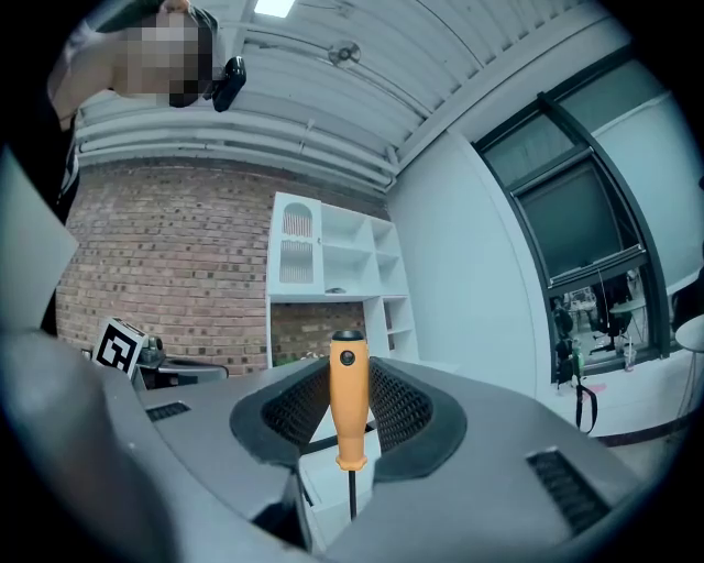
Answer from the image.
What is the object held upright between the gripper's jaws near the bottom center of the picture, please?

An orange-handled screwdriver.

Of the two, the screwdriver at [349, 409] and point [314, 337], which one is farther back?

point [314, 337]

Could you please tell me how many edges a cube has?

Twelve edges.

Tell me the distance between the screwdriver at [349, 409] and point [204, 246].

approx. 131.0 centimeters

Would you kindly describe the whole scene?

This is a wide, fisheye view of an indoor room, with a gripper holding a tool in the foreground. Behind it are a brick wall, white shelving and a white wall with a dark-framed window. A person with a blurred face is at the upper left, beneath a pale ceiling with beams and pipes.

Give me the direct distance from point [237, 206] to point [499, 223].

approx. 196.2 centimeters

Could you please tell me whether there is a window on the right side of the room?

Yes, there is a dark-framed window on the right side.

